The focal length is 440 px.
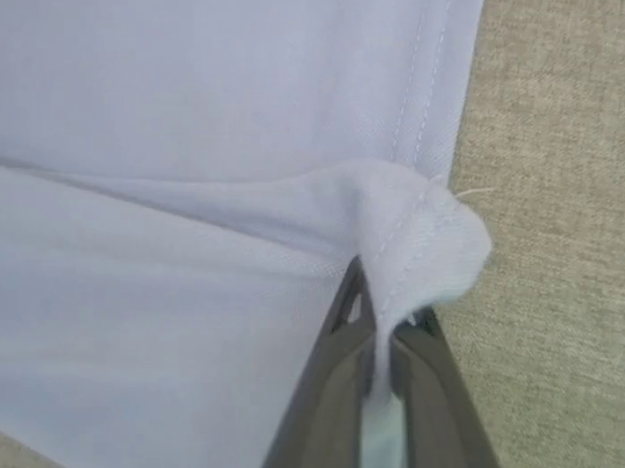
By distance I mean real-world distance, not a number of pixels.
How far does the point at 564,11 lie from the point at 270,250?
0.105 metres

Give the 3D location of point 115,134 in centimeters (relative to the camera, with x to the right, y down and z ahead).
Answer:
(-6.1, -3.2, 14.5)

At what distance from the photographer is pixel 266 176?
129mm

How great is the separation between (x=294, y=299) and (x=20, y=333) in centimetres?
9.0

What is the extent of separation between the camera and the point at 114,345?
0.139 metres

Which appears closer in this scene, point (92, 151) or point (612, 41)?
point (612, 41)

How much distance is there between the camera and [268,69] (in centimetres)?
13.3

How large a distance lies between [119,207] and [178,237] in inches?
0.86

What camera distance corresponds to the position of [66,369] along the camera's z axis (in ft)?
0.468

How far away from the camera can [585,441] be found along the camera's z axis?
103mm

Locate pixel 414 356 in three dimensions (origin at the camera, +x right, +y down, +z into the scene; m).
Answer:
(0.018, 0.021, 0.074)

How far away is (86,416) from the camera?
0.142m

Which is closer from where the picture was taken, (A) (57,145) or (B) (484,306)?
(B) (484,306)

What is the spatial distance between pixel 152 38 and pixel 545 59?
120 millimetres

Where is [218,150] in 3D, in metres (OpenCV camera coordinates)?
(-0.027, -0.025, 0.134)

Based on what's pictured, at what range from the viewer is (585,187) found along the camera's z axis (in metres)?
0.106

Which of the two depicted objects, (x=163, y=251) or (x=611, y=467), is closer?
(x=611, y=467)

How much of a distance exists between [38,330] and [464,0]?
16.0 centimetres

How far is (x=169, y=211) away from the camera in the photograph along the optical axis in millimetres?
136

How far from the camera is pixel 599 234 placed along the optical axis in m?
0.104

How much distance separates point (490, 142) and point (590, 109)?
0.090 ft
